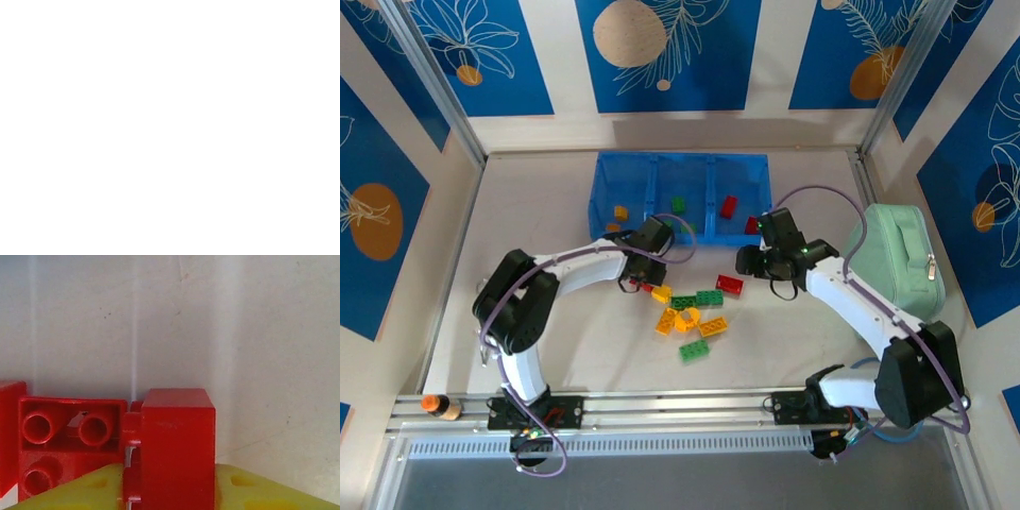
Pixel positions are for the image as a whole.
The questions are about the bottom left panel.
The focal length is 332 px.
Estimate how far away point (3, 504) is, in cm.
11.8
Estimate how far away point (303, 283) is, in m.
0.111
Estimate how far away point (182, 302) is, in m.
0.112
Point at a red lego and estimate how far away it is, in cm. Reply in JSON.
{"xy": [177, 445], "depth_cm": 8.0}
